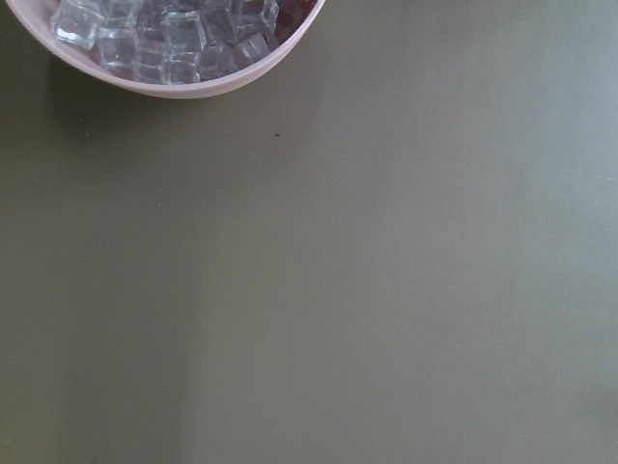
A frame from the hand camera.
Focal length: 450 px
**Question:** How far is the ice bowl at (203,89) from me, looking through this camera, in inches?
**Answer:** 9.7 in

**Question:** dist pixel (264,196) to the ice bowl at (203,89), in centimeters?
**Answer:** 11.3 cm

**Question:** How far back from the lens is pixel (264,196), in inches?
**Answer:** 13.6 in

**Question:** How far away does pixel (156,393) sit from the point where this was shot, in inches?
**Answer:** 13.2 in

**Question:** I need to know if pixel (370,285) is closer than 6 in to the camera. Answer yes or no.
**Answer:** no

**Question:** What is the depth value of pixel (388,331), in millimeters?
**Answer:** 350 mm

